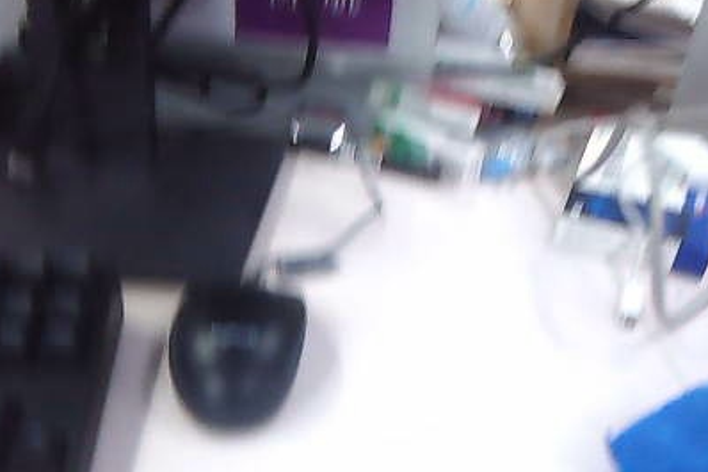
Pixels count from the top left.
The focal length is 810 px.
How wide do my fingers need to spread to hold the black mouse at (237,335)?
Approximately 2.2 inches.
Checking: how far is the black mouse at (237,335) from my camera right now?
Approximately 14.0 inches.
